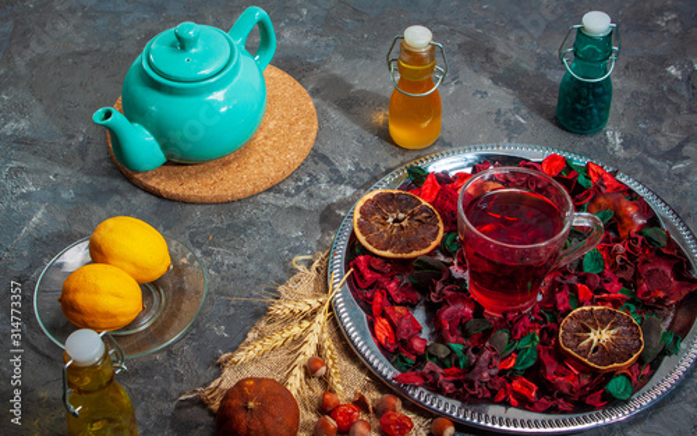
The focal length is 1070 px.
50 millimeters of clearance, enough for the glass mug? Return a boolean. False
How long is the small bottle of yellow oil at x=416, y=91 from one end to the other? 111 millimeters
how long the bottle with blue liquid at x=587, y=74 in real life 112 millimeters
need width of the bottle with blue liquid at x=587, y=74 41 millimeters
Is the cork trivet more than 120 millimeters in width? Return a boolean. True
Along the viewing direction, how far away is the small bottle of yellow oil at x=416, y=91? 962 millimeters
